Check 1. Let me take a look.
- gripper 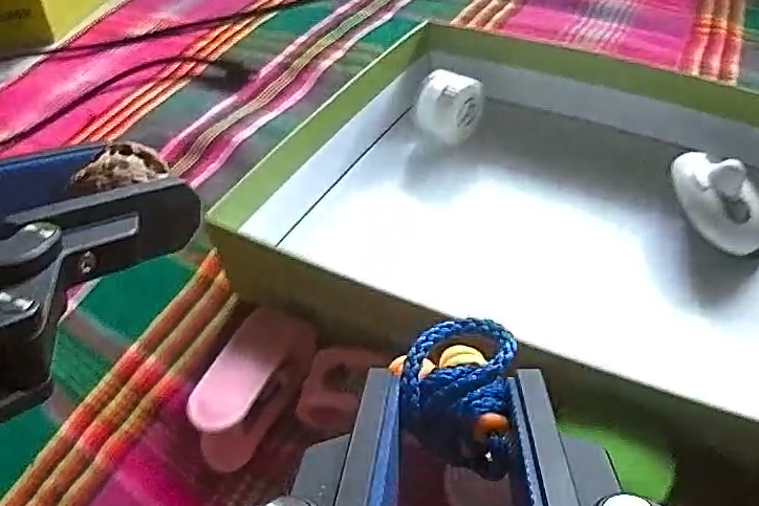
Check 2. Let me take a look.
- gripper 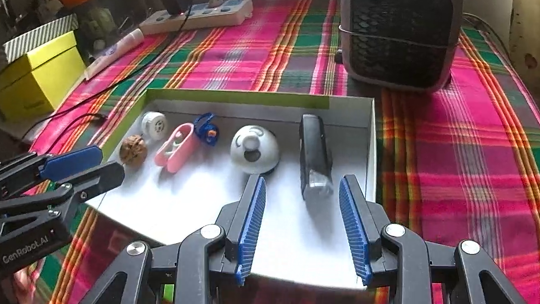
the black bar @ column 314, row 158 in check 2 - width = 2 cm
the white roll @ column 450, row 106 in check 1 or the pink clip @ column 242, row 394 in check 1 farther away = the white roll
